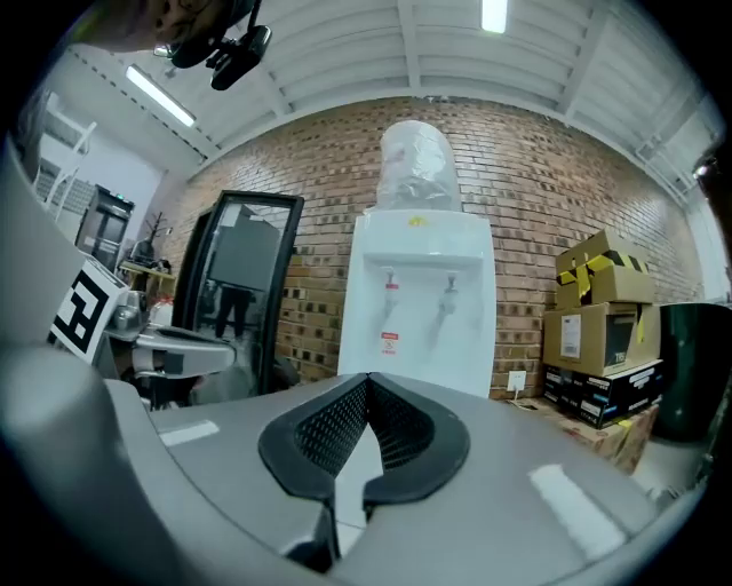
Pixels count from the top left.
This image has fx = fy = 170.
What's the distance to the point at column 317, row 270 from the camera position? (in m) -> 0.850 m
How far from the camera would you say the dispenser seen at column 421, row 308 is? (in m) -> 0.336 m
Camera distance of the point at column 523, row 297? (in m) -> 0.606 m
Which sits closer to the camera, the point at column 283, row 180 or the point at column 278, row 206, in this frame? -> The point at column 278, row 206
